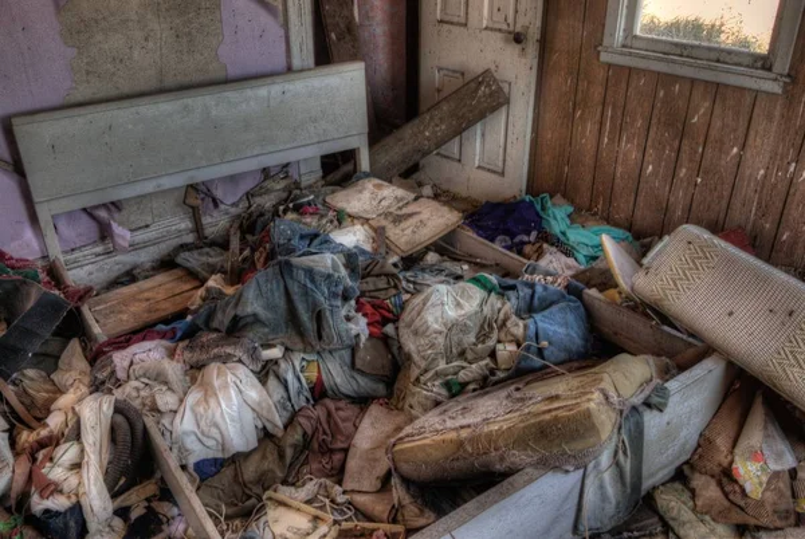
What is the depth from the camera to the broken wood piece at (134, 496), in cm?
235.9
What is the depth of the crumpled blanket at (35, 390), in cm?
268.9
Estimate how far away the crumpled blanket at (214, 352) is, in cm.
263.3
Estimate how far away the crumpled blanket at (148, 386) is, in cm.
255.3
